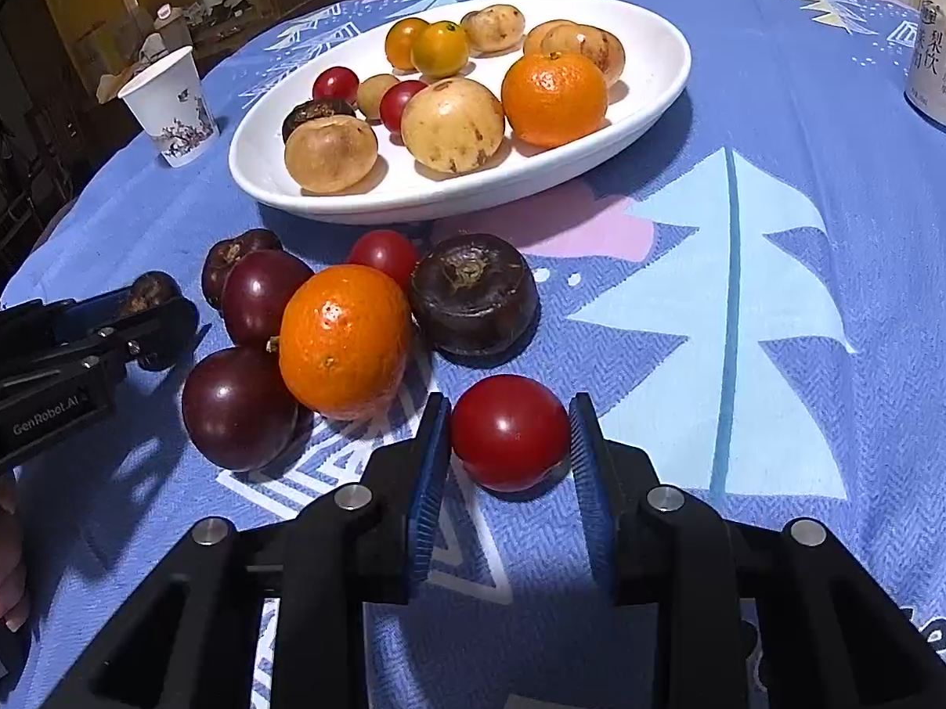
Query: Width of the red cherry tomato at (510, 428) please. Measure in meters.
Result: Around 0.028 m
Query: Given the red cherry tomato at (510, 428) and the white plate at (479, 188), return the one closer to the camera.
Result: The red cherry tomato
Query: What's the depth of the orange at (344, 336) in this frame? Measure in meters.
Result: Around 0.122 m
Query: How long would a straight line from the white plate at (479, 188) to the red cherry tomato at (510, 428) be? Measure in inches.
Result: Around 3.2 in
